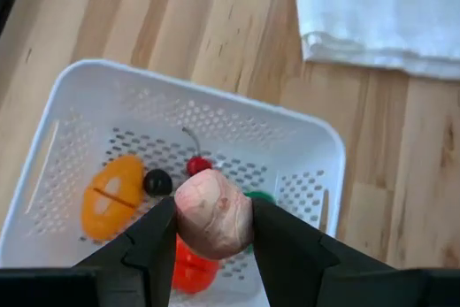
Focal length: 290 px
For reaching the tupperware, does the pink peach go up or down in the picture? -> Up.
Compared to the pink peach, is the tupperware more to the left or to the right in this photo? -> Right.
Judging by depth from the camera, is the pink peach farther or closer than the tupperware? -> Closer.
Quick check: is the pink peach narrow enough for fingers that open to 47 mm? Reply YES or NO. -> YES.
